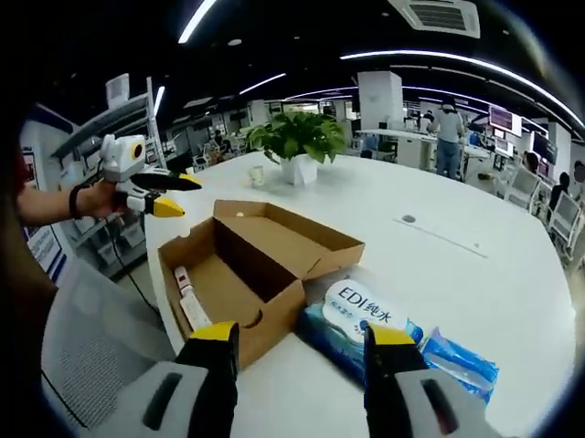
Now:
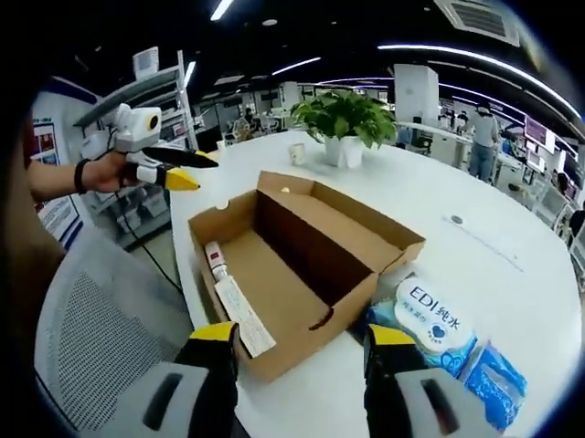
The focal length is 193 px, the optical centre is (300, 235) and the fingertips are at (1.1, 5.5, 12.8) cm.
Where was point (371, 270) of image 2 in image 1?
[296, 277]
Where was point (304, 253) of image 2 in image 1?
[252, 269]
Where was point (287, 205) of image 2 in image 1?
[235, 229]
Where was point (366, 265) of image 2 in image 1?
[293, 274]
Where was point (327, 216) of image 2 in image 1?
[273, 234]
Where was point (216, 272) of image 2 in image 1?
[183, 292]
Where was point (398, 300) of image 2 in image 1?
[326, 301]
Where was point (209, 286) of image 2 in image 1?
[176, 305]
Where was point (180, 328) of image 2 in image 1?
[158, 345]
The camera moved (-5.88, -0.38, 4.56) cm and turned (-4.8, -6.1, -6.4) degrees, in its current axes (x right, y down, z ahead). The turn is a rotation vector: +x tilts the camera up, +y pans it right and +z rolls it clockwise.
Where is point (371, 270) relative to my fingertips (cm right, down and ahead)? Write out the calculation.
Match in image 1: (296, 277)
Lens distortion: too large to triangulate
Depth by eye ≈ 19.2 cm
Right of the camera ≈ 7.5 cm
Down from the camera ≈ 3.7 cm
From the fingertips = (right, down, depth) - fingertips = (7.5, 3.7, 19.2) - (1.1, 5.5, 12.8) = (6.4, -1.8, 6.4) cm
Would closing now pinch that exact spot? no
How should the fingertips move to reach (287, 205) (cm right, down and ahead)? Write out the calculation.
Match in image 1: (235, 229)
Lens distortion: too large to triangulate
Depth by eye ≈ 34.7 cm
Right of the camera = (x - centre x) * depth / focal length = (287 - 300) * 34.7 / 193 = -2.3 cm
Down from the camera = (y - centre y) * depth / focal length = (205 - 235) * 34.7 / 193 = -5.4 cm
From the fingertips = (right, down, depth) - fingertips = (-2.3, -5.4, 34.7) - (1.1, 5.5, 12.8) = (-3.4, -10.9, 21.9) cm
Would closing now pinch that exact spot? no
